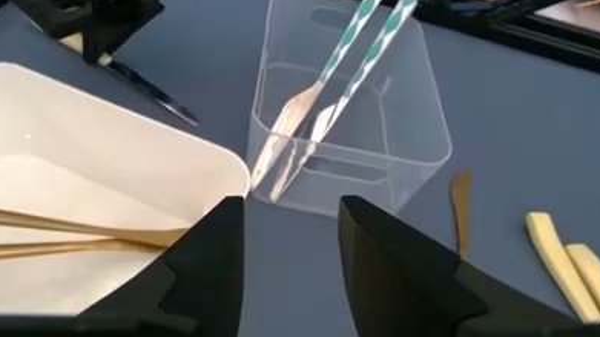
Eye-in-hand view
### does the white tray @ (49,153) fall within 500mm of gripper tips
Yes.

